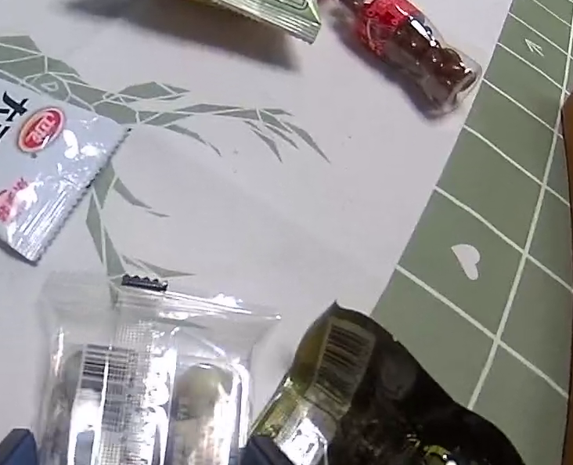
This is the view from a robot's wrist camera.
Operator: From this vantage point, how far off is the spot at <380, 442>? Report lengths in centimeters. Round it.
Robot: approximately 15 centimeters
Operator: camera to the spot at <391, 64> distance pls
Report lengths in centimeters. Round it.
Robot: approximately 27 centimeters
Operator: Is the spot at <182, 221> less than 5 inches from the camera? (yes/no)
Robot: no
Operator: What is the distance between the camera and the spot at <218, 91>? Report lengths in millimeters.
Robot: approximately 237 millimeters
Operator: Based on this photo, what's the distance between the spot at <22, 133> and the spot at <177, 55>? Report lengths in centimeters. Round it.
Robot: approximately 8 centimeters
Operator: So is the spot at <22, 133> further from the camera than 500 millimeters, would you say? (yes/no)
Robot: no
